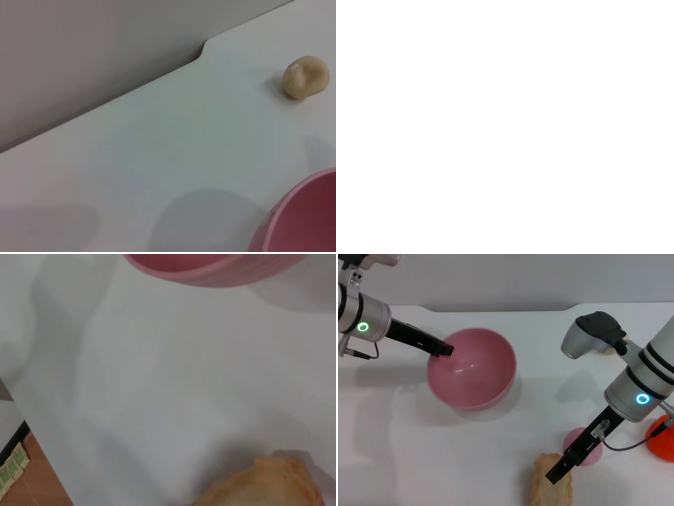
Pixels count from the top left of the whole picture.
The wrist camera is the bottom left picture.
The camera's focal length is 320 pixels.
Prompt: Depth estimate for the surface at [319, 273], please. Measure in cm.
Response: 23.5 centimeters

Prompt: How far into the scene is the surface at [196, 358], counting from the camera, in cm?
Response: 27.5 centimeters

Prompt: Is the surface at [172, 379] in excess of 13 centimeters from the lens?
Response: Yes

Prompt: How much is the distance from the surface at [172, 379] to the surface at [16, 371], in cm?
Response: 22.1 centimeters

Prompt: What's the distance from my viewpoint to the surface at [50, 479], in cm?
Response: 150.5 centimeters

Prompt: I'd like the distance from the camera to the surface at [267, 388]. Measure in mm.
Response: 242 millimeters

